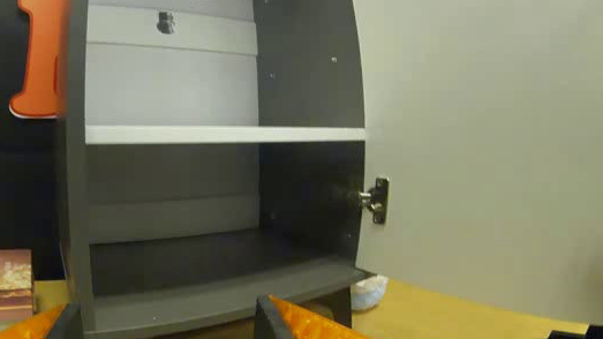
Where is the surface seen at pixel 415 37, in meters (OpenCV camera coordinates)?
(0.151, -0.169, 0.410)

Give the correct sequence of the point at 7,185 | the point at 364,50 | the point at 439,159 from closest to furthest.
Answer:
the point at 439,159
the point at 364,50
the point at 7,185

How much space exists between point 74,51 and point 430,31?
384 mm

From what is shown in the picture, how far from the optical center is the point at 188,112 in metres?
0.628

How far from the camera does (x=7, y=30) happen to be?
535mm

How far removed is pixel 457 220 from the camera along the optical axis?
1.285 ft

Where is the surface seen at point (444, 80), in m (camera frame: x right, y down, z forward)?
(0.171, -0.105, 0.391)

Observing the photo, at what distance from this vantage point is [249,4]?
0.697 metres

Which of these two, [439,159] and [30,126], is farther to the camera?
[30,126]

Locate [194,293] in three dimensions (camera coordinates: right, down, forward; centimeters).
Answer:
(-11.6, 17.0, 40.5)

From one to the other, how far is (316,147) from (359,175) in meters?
0.100

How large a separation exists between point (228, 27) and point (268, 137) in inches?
16.43

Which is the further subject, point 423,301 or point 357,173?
point 423,301

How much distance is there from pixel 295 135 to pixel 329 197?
0.192 m

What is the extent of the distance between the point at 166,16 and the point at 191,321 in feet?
1.860

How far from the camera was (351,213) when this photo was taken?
0.521 meters

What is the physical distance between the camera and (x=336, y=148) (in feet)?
1.767

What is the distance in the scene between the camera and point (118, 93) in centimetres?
54.1

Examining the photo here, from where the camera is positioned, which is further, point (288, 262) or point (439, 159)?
point (288, 262)

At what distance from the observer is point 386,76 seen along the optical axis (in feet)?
1.492

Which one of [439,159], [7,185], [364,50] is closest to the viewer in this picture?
[439,159]

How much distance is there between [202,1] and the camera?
629 millimetres

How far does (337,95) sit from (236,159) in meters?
0.238
